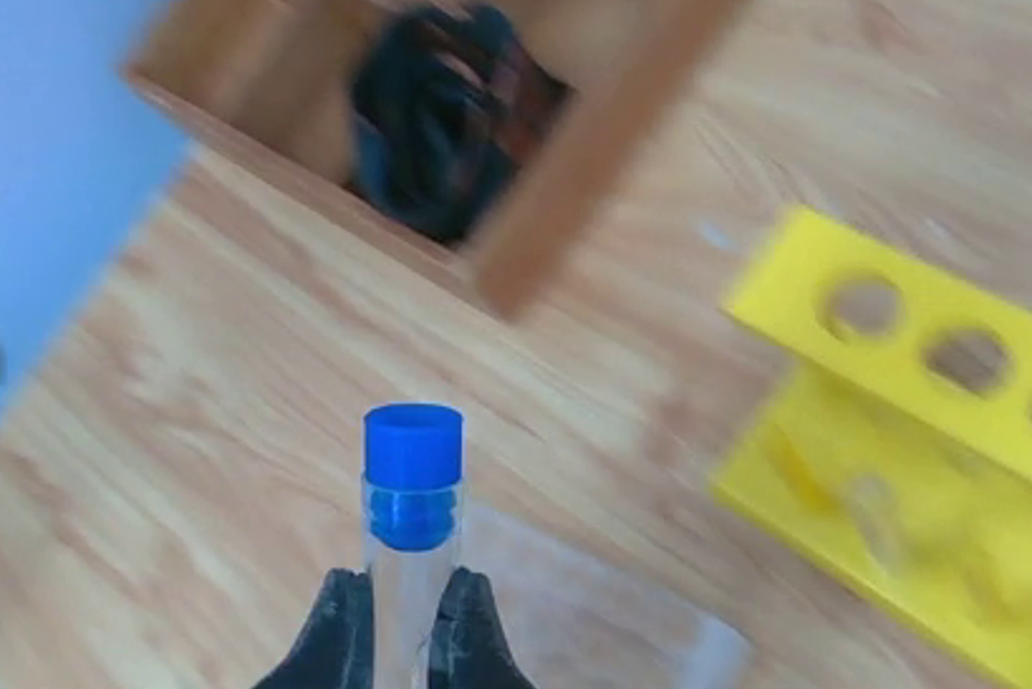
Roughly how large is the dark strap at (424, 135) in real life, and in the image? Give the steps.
True size ≈ 8.4 cm
Endpoints: (372, 201), (510, 27)
Size in the image = √((510 − 372)² + (201 − 27)²) = 222 px
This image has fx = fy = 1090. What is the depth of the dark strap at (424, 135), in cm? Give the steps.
Distance = focal length × true size / size in the image = 1090 × 8.4 / 222 = 41.2 cm
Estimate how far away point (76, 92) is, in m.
0.58
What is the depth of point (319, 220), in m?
0.52
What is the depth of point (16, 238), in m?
0.60
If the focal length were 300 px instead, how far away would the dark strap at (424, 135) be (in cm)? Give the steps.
Distance = focal length × true size / size in the image = 300 × 8.4 / 222 = 11.4 cm
